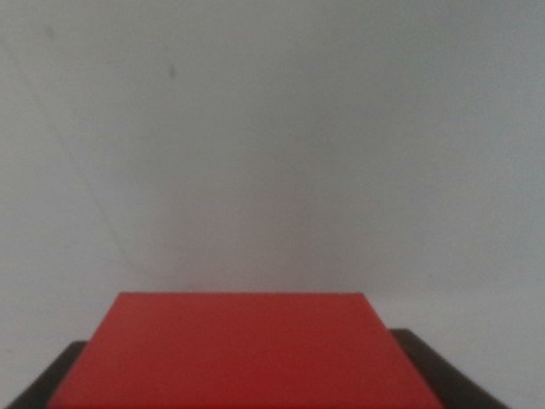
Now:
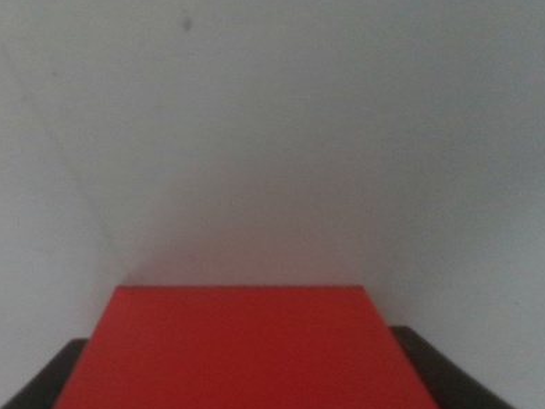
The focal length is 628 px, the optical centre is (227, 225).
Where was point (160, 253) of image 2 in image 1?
[161, 251]
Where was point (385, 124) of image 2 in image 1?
[330, 146]
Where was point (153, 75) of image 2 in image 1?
[154, 113]
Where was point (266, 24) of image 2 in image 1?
[238, 74]
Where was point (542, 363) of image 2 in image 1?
[463, 331]
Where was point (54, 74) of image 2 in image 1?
[79, 114]
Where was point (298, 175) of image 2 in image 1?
[266, 187]
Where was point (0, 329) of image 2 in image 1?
[33, 317]
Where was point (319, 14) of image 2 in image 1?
[277, 66]
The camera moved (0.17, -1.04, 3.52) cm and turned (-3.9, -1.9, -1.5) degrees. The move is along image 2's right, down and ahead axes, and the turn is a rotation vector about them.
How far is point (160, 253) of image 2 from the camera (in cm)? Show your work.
In image 1: (161, 251)
Lens distortion: small
Without the rotation = (161, 251) rotated by (3.9, 1.9, 1.5) degrees = (182, 207)
Disparity in y = 207 − 253 = -46 px
Pixels from centre = 207 − 225 = -18 px
Depth = (focal length × move down − pixels from centre × move ahead) ÷ disparity = (628 × (-1.04) − (-18) × 3.52) ÷ (-46) = (-653.12 − (-63.36)) ÷ (-46) = -589.76 ÷ (-46) = 12.8 cm
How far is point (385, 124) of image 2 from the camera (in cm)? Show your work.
In image 1: (330, 146)
Lens distortion: small
Without the rotation = (330, 146) rotated by (3.9, 1.9, 1.5) degrees = (355, 105)
Disparity in x = 355 − 385 = -30 px
Pixels from centre = 355 − 227 = 128 px
Depth = (focal length × move right − pixels from centre × move ahead) ÷ disparity = (628 × 0.17 − 128 × 3.52) ÷ (-30) = (106.76 − 450.56) ÷ (-30) = -343.8 ÷ (-30) = 11.5 cm
